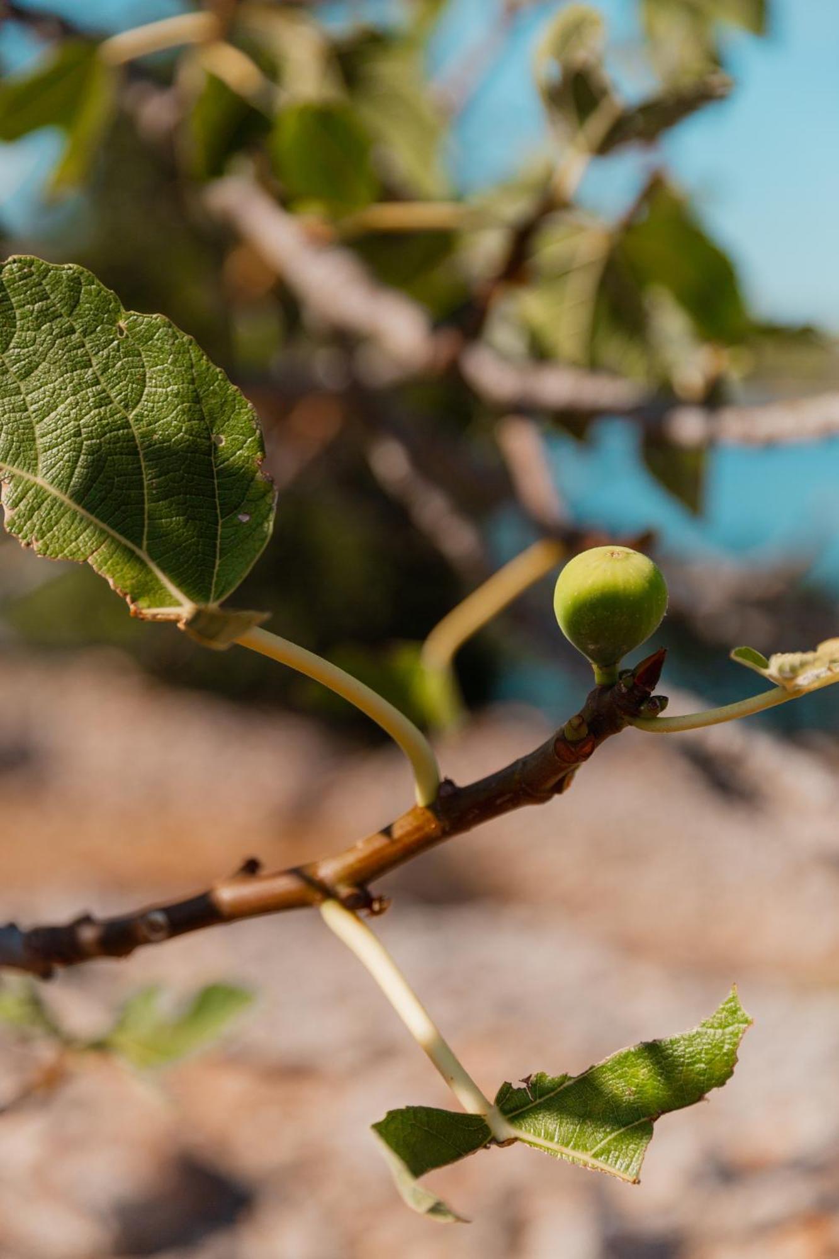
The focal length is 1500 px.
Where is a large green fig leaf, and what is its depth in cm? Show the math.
Location: (573, 1109)
Endpoints: (392, 1166), (736, 1056)
Span in the image = sqrt((736 - 392)^2 + (1166 - 1056)^2) = 361 px
Actual span ≈ 6.8 cm
Depth = focal length * actual span / span in the image = 1500 * 6.8 / 361 = 28.3 cm
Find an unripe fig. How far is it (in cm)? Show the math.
Location: (608, 604)
Endpoints: (597, 681), (620, 546)
Span in the image = sqrt((620 - 597)^2 + (681 - 546)^2) = 137 px
Actual span ≈ 2.4 cm
Depth = focal length * actual span / span in the image = 1500 * 2.4 / 137 = 26.3 cm
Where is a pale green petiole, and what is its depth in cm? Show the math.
Location: (411, 1011)
Endpoints: (328, 900), (504, 1139)
Span in the image = sqrt((504 - 328)^2 + (1139 - 900)^2) = 297 px
Actual span ≈ 5.7 cm
Depth = focal length * actual span / span in the image = 1500 * 5.7 / 297 = 28.8 cm
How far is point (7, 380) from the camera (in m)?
0.28
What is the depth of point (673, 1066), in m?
0.28
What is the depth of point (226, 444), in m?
0.29
